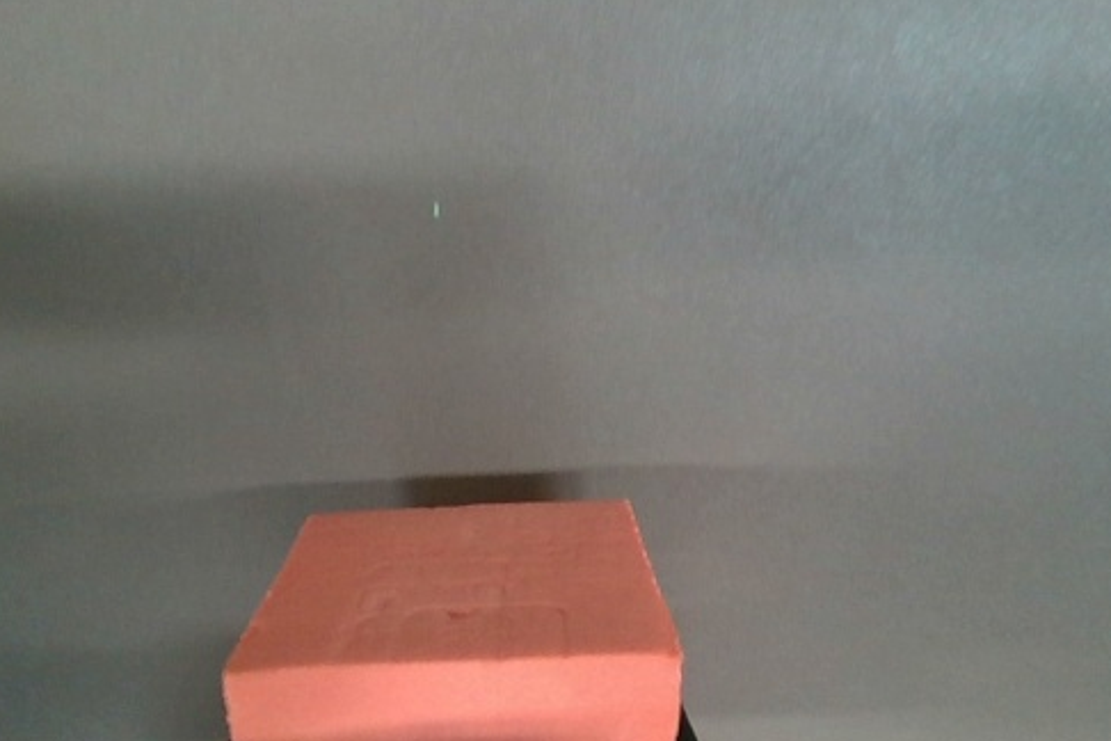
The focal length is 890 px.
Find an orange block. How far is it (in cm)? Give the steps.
Position in the image: (456, 675)
Edge pixels: (229, 720), (677, 720)
Apparent size = 677 - 229 = 448 px
Actual size ≈ 6.0 cm
Depth = focal length * actual size / apparent size = 890 * 6.0 / 448 = 11.9 cm
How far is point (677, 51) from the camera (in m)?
0.18
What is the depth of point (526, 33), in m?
0.18
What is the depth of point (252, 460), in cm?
19.8
